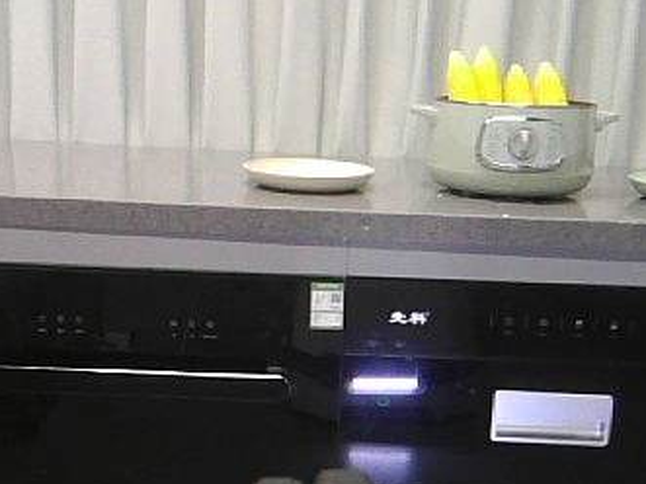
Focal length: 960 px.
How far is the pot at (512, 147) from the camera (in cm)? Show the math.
Actual size ≈ 23.1 cm
Edges: (431, 146), (595, 150)
Size in pixels = sqrt((595 - 431)^2 + (150 - 146)^2) = 164 px
Distance from the camera = focal length * actual size / size in pixels = 960 * 23.1 / 164 = 135.2 cm
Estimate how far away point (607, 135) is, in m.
1.84
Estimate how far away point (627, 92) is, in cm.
181.0
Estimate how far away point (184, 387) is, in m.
1.30
